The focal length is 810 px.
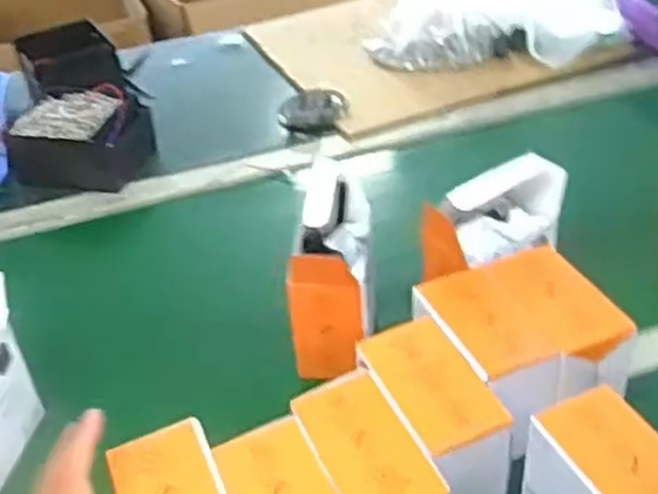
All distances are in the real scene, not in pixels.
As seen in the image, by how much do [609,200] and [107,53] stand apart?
2.345 ft

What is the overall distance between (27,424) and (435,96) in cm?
68.6

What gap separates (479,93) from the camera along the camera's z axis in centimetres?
111.8

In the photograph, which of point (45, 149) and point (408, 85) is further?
point (408, 85)

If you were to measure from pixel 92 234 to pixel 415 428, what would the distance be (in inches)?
22.23

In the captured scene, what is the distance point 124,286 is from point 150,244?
0.206 feet

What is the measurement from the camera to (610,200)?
0.942 metres

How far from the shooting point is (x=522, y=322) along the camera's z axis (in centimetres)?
62.2

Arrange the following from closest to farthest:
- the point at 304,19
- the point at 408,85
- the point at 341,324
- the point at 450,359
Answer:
the point at 450,359 < the point at 341,324 < the point at 408,85 < the point at 304,19

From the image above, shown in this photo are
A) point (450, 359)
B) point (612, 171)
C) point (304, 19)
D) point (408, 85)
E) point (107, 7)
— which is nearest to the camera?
point (450, 359)

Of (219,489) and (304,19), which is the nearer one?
(219,489)

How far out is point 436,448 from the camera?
1.741ft

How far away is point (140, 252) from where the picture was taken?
0.972 meters

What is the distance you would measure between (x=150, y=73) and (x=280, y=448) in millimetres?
836

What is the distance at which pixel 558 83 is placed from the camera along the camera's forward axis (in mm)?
1134

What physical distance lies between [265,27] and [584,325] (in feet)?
2.893

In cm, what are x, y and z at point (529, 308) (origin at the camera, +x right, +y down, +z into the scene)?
(15.5, 4.7, 63.1)

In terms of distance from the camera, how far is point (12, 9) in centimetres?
210.1

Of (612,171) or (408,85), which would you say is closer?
(612,171)

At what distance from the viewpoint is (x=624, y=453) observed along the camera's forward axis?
517 millimetres

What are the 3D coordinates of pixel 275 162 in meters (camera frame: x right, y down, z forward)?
(-0.068, -0.107, 1.027)

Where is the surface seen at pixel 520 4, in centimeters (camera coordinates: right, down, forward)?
(29.3, -37.3, 124.8)

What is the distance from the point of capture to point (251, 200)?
3.302ft
